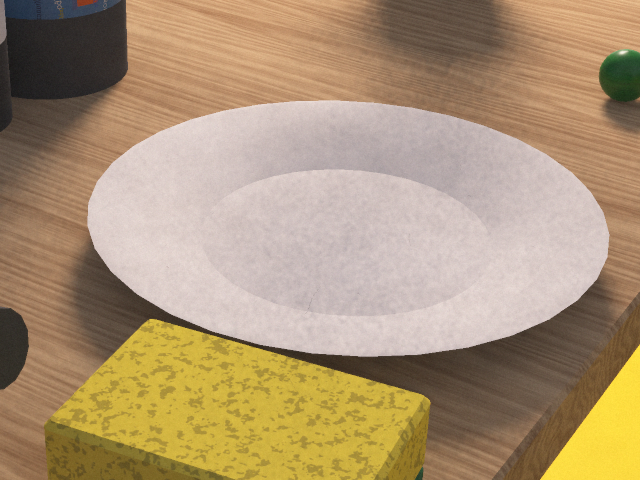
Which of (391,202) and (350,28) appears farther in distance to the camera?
(350,28)

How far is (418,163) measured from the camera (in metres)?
0.587

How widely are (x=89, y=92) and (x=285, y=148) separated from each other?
11.7 cm

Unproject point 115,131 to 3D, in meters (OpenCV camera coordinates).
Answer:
(-0.093, -0.049, 0.619)

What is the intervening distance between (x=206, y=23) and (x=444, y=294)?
293 millimetres

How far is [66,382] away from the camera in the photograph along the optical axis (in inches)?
17.85

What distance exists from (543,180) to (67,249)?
0.195 metres

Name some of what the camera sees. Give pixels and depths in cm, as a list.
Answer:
- plate [348, 228]: 54.3 cm

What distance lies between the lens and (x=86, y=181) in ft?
1.890

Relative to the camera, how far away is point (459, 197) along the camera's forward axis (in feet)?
1.863

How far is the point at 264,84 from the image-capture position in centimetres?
67.1

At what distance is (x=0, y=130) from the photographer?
0.613m

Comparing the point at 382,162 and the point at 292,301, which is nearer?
the point at 292,301

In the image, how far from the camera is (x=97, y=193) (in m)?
0.532

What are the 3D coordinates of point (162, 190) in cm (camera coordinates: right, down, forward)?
(-6.3, -2.0, 54.8)

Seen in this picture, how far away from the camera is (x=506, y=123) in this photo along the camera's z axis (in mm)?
644

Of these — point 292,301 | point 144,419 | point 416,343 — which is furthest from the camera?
point 292,301

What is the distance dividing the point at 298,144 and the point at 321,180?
0.082ft
